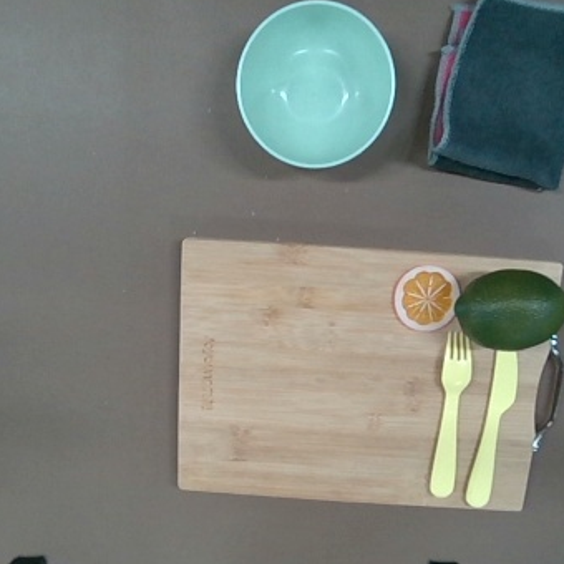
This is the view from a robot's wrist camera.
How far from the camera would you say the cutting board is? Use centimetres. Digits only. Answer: 58
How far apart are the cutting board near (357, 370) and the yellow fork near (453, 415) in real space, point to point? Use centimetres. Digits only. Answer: 10
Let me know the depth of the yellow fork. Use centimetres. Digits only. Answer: 58
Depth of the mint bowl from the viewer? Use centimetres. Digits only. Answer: 52
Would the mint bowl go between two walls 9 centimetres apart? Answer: nope
